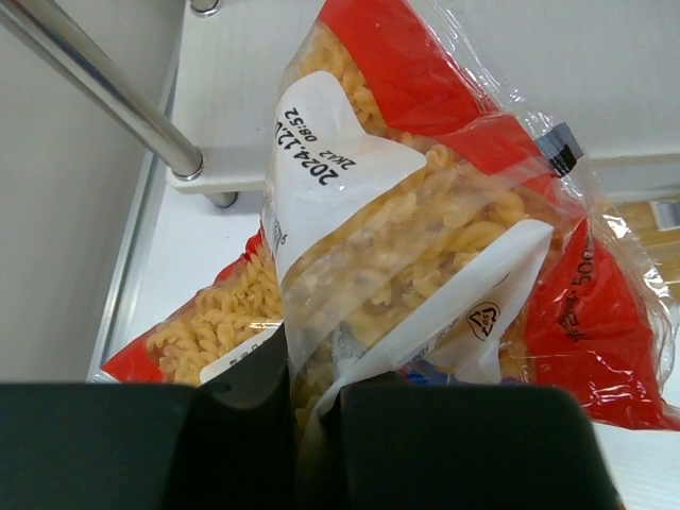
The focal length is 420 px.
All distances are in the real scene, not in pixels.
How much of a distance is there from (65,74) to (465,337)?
0.235 meters

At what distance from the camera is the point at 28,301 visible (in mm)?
344

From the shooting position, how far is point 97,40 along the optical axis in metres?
0.389

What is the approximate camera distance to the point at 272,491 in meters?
0.067

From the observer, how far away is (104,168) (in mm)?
415

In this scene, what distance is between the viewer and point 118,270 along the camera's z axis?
41.0 cm

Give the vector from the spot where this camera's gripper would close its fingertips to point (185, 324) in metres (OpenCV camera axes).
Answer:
(-0.057, 0.010, 0.020)

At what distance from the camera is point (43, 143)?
34.5 centimetres

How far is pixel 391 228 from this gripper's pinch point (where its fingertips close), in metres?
0.068

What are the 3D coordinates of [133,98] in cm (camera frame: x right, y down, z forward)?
(-12.3, -9.5, 24.5)

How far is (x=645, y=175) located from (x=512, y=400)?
40.0cm

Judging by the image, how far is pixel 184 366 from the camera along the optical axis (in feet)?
0.525

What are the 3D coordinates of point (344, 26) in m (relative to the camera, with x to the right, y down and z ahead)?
(0.001, -0.069, 0.124)

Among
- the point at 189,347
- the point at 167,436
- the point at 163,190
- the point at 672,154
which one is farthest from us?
the point at 163,190

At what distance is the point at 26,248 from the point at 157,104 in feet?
0.681

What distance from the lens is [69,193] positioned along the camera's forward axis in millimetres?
376

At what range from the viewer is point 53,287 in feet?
1.209

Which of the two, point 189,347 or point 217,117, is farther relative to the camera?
point 217,117

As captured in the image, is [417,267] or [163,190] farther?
[163,190]

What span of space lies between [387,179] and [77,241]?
392 mm

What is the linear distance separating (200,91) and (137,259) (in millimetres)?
172

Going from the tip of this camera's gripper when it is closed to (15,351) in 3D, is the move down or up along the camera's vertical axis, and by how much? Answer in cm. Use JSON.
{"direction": "down", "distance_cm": 5.9}

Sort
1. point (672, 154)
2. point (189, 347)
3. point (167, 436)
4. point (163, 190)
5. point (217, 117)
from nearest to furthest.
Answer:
point (167, 436), point (189, 347), point (672, 154), point (217, 117), point (163, 190)

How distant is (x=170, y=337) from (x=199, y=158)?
19.5 cm

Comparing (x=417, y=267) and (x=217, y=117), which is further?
(x=217, y=117)

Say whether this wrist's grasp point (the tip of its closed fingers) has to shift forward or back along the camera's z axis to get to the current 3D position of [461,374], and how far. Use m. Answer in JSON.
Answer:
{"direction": "back", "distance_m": 0.055}

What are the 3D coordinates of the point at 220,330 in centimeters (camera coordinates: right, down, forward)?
(-4.6, 2.8, 15.9)
